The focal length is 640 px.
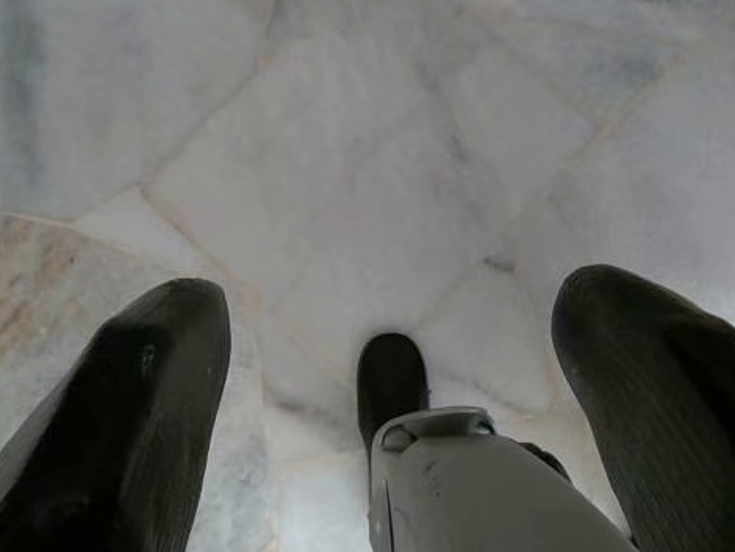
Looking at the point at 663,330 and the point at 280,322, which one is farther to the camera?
the point at 280,322

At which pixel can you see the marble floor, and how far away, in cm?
(313, 129), 67.7 cm

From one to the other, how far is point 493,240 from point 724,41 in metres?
0.332

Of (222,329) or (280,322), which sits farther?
(280,322)

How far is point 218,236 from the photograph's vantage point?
2.199 ft

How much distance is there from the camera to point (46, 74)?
687mm

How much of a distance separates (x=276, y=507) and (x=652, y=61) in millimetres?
614

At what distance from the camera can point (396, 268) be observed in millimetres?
666

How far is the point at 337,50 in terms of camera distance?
0.684 meters

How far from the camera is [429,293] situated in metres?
0.664

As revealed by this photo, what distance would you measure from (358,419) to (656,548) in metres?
0.586

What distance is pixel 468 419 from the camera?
1.050 ft

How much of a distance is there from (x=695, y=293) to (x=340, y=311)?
368mm

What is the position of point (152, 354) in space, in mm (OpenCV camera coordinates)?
(-24, 9, 70)

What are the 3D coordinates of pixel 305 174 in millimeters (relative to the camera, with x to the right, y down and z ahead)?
(-66, -108, 674)

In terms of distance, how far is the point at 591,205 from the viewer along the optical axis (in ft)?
2.199

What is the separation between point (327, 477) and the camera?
65.5 centimetres

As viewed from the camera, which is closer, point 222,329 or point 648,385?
point 648,385
